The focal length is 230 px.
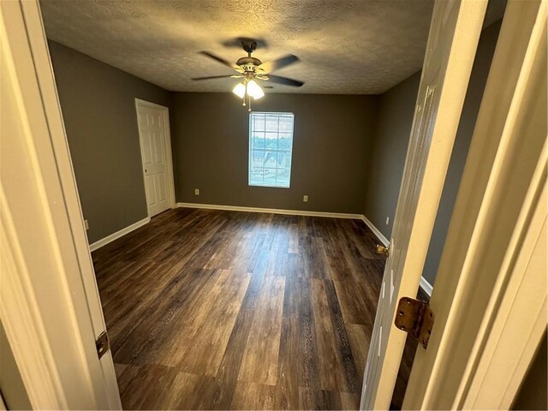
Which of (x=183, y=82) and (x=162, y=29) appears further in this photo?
(x=183, y=82)

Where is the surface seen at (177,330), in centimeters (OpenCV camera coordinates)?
(-75, 97, 181)

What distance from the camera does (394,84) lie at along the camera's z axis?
341cm

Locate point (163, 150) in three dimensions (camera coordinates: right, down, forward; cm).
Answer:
(-214, -107, 448)

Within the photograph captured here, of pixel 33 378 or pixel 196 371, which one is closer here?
pixel 33 378

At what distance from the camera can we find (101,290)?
87.6 inches

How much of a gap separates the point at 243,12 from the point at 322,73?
1.59 meters

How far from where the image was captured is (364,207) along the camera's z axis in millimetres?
4633

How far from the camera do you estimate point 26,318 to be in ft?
1.58

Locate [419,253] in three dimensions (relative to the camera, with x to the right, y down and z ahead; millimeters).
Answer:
(336, 110, 539)

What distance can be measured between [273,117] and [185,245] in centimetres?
288

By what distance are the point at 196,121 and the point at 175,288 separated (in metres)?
3.46

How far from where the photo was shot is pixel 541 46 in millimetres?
312

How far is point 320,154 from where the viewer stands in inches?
178

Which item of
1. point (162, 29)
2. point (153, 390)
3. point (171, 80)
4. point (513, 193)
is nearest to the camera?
point (513, 193)

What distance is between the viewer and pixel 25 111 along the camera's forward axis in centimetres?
44

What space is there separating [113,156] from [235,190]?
2.21m

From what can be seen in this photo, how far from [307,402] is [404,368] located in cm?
71

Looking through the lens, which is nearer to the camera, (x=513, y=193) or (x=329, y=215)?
(x=513, y=193)

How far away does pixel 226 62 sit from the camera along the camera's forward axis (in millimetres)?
2326

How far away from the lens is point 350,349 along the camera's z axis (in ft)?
5.53

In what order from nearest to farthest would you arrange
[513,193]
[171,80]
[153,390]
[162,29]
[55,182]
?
[513,193] < [55,182] < [153,390] < [162,29] < [171,80]

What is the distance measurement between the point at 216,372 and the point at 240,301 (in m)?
0.68
